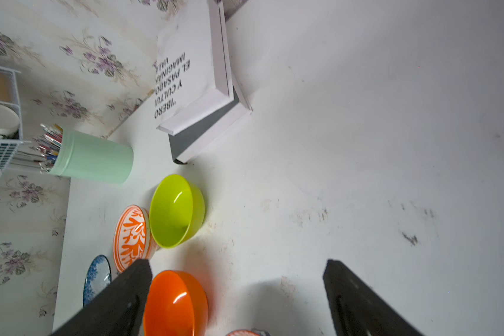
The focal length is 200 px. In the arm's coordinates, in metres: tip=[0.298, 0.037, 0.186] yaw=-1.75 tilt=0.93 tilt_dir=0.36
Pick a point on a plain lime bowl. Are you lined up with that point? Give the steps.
Plain lime bowl: at (177, 204)
Going straight down, the gripper lands at: (320, 242)
Gap right in the picture ≈ -0.244 m
Gap up in the picture ≈ 0.051 m
Picture right, in the arm's axes = (cos(yaw), sin(yaw)) = (cos(-1.75), sin(-1.75)) = (-0.178, -0.984)
Picture up, in the arm's axes = (-sin(yaw), cos(yaw)) = (0.984, -0.178)
Move = gap right · picture right + gap up · picture up = -0.244 · (-0.178, -0.984) + 0.051 · (0.984, -0.178) = (0.094, 0.231) m
New position = tip + move = (0.298, 0.037) + (0.094, 0.231) = (0.392, 0.268) m
Distance to move = √(0.094² + 0.231²) = 0.249 m
Lined up (within 0.02 m)? 0.249 ≥ 0.02, so no
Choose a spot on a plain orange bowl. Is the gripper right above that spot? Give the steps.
Plain orange bowl: at (177, 302)
Going straight down, the gripper lands at: (320, 242)
Gap right in the picture ≈ -0.222 m
Gap up in the picture ≈ -0.092 m
Picture right, in the arm's axes = (cos(yaw), sin(yaw)) = (cos(-1.75), sin(-1.75)) = (-0.178, -0.984)
Picture up, in the arm's axes = (-sin(yaw), cos(yaw)) = (0.984, -0.178)
Move = gap right · picture right + gap up · picture up = -0.222 · (-0.178, -0.984) + (-0.092) · (0.984, -0.178) = (-0.051, 0.235) m
New position = tip + move = (0.298, 0.037) + (-0.051, 0.235) = (0.247, 0.272) m
Distance to move = √((-0.051)² + 0.235²) = 0.240 m
Lined up (within 0.02 m)? 0.240 ≥ 0.02, so no
